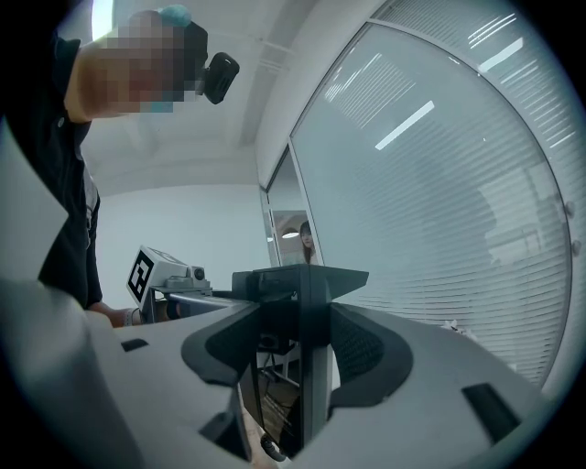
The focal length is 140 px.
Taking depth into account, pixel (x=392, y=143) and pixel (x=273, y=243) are 1662 mm apart.
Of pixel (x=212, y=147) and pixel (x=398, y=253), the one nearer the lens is pixel (x=398, y=253).
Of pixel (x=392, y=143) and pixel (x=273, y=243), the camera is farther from pixel (x=273, y=243).
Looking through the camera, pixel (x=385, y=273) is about 523 mm away.
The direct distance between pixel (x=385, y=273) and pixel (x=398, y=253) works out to 111 mm.
